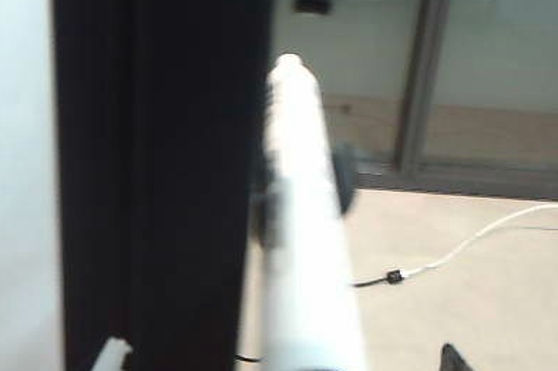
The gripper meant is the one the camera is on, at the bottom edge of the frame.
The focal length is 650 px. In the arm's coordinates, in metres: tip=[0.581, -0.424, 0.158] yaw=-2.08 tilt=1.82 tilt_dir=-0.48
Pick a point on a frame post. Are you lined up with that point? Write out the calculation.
Frame post: at (167, 77)
Spot straight below the gripper: (283, 353)
Error right in the picture ≈ -0.025 m
Error up in the picture ≈ 0.020 m
Picture right, in the arm's axes = (cos(yaw), sin(yaw)) = (cos(-2.08), sin(-2.08)) = (-0.487, -0.873)
Picture up, in the arm's axes = (-sin(yaw), cos(yaw)) = (0.873, -0.487)
Move = error right × picture right + error up × picture up = -0.025 × (-0.487, -0.873) + 0.020 × (0.873, -0.487) = (0.030, 0.012) m
New position = tip + move = (0.581, -0.424) + (0.030, 0.012) = (0.611, -0.412) m
Distance to move = √(0.030² + 0.012²) = 0.032 m
Lined up (within 0.02 m)? 0.032 ≥ 0.02, so no
